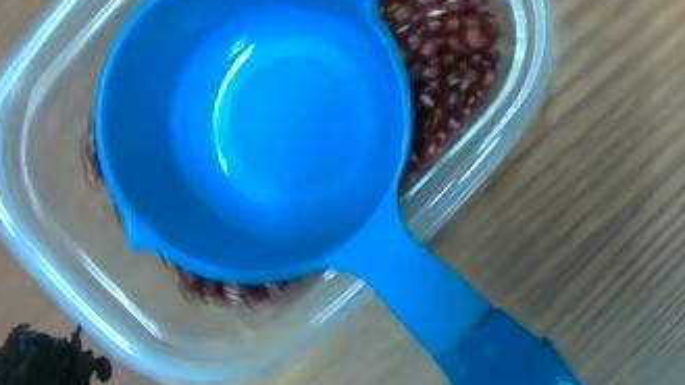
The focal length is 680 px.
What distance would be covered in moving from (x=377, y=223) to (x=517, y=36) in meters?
0.063

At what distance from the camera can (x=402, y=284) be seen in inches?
6.89

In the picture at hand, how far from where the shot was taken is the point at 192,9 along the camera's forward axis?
197 mm

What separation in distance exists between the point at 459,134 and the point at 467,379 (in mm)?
74

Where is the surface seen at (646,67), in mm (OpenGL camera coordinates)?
(113, 46, -236)

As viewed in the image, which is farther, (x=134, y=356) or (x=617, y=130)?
(x=617, y=130)

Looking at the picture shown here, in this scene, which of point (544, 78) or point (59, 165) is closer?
point (544, 78)

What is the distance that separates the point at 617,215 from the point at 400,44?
4.15 inches

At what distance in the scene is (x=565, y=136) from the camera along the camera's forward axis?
0.798 ft

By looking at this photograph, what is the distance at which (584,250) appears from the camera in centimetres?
24.6

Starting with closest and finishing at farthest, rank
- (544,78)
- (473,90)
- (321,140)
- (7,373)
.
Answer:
1. (7,373)
2. (544,78)
3. (473,90)
4. (321,140)

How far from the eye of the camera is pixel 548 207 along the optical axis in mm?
246

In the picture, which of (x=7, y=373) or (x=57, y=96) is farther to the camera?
(x=57, y=96)

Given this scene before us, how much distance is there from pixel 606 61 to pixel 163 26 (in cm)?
15.5

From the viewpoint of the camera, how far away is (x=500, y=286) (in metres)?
0.251

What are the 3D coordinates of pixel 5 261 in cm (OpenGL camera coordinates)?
(-12.9, -2.6, -27.9)

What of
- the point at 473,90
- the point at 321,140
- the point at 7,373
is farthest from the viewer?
the point at 321,140

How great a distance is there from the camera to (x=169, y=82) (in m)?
0.218

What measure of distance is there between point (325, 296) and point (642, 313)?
0.128 m

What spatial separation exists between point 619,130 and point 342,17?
0.384 ft

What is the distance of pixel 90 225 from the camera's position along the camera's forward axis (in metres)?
0.220

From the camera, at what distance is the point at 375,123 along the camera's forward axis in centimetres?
21.3

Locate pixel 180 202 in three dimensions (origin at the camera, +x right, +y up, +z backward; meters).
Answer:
(-0.048, -0.003, -0.212)
